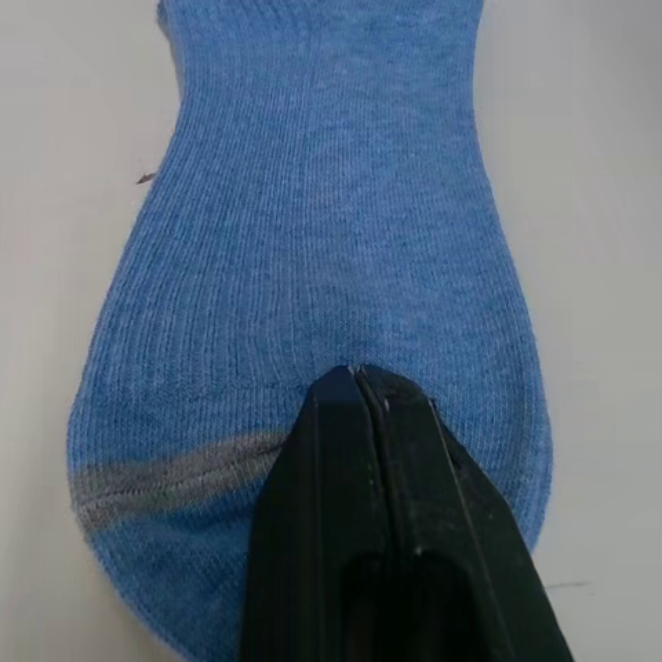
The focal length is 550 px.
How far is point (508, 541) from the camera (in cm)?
6.0
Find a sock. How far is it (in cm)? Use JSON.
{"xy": [317, 233], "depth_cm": 11.4}
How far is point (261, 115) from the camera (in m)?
0.13
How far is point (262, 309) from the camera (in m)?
0.10
